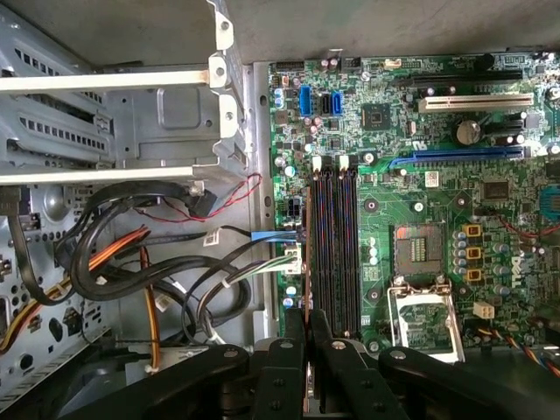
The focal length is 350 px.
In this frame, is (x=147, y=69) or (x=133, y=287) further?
(x=147, y=69)

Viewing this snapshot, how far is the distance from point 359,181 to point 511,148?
4.98 inches

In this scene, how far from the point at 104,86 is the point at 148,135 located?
0.16 metres

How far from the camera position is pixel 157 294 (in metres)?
0.28

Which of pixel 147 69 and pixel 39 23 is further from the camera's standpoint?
pixel 147 69

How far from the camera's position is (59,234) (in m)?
0.24

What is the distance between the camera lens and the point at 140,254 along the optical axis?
10.95 inches

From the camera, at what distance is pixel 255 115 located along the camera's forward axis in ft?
0.94

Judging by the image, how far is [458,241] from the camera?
28.5 centimetres

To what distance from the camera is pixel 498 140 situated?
0.28m

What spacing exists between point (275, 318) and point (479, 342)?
0.17m

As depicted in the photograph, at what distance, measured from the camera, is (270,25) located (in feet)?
0.74

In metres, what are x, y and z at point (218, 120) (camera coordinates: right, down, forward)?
(-0.053, -0.080, 0.295)

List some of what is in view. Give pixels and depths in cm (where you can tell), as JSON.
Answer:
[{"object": "motherboard", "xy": [437, 201], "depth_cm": 28.6}, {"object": "cables", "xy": [158, 263]}, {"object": "ram", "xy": [306, 263]}]

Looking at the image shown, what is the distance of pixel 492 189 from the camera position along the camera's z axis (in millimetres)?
284

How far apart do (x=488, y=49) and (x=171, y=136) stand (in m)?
0.27

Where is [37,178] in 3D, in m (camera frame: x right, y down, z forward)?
(-0.108, -0.016, 0.151)

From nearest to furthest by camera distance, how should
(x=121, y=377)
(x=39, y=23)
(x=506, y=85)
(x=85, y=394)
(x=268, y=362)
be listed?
(x=268, y=362) < (x=39, y=23) < (x=85, y=394) < (x=121, y=377) < (x=506, y=85)
